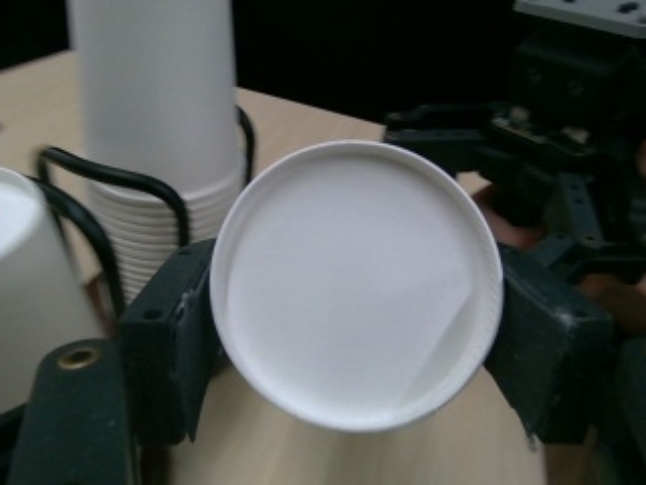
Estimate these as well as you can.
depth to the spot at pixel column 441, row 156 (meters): 0.211
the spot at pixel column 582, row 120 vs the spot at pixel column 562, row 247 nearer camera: spot at pixel column 562, row 247
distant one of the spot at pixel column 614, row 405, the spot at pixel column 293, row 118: spot at pixel column 293, row 118
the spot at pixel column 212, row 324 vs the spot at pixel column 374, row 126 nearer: spot at pixel column 212, row 324
